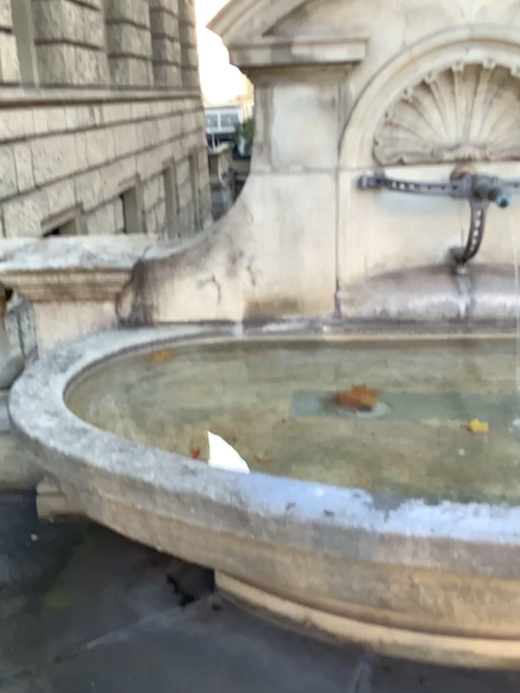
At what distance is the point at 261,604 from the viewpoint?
2575mm

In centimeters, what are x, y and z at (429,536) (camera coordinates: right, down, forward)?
(34, 38, 161)

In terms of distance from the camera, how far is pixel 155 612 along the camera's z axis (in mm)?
2597

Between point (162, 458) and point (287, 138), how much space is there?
1.36m

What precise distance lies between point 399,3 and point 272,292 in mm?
1090

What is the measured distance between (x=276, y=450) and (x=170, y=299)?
27.1 inches

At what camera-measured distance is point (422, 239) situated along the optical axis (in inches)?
116

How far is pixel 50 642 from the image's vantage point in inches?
97.1

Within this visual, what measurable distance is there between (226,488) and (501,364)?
155cm

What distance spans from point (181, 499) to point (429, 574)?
0.57 meters

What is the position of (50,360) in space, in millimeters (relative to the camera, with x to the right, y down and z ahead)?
(-709, 47, 2639)

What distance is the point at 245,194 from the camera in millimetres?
2813

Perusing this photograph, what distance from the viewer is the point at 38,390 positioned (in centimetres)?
236

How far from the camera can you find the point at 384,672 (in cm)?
231

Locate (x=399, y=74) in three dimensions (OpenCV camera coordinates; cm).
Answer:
(48, -94, 271)

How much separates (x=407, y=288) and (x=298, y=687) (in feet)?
4.67

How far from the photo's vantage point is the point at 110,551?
2921 millimetres

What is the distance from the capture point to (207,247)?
294cm
